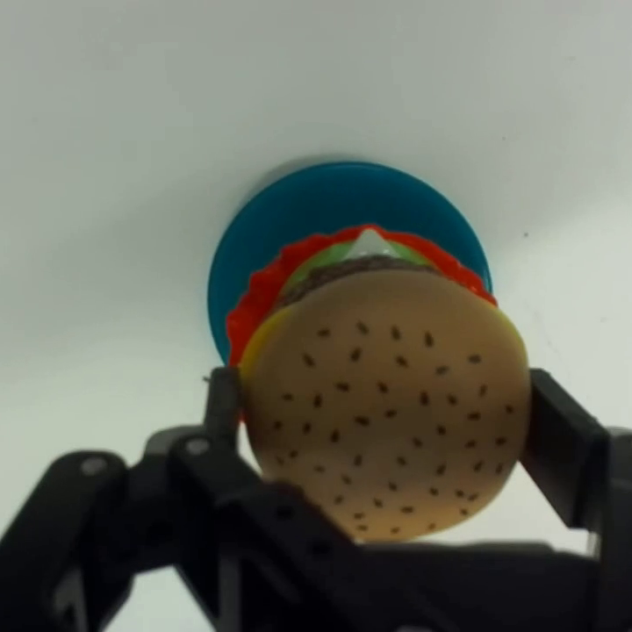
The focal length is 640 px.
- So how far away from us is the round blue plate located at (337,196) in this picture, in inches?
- The camera is 8.6 inches from the round blue plate located at (337,196).
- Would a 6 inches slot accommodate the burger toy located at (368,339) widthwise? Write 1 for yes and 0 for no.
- 1
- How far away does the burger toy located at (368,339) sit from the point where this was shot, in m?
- The depth is 0.136 metres.
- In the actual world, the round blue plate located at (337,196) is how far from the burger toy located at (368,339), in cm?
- 9.5 centimetres or so.
